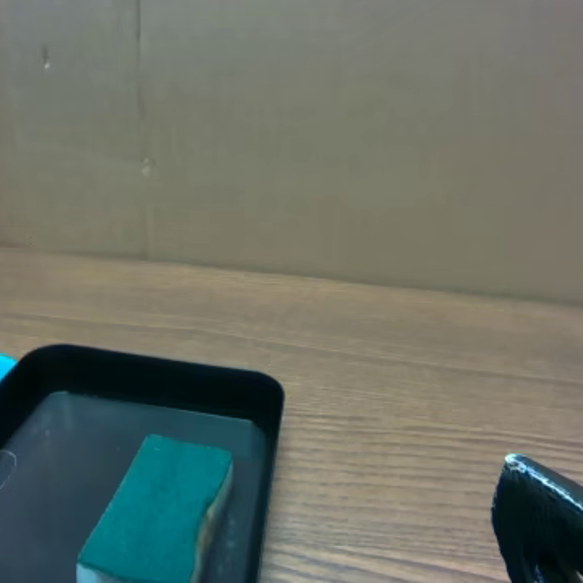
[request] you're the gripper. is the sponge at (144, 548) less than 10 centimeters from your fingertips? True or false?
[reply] false
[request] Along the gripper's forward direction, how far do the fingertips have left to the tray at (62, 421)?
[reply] Moving straight along its axis, the tool tip reaches the level of the tray at (62, 421) after 227 millimeters.
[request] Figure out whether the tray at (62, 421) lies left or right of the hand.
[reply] To reach the tray at (62, 421), the hand has to go left.
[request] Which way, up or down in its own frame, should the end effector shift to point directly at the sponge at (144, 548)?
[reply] In the gripper frame, pointing straight at the sponge at (144, 548) requires the gripper to move down.
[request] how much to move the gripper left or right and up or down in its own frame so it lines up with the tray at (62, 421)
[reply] The in-plane displacement from the gripper axis to the tray at (62, 421) amounts to 128 millimeters left and 169 millimeters down.
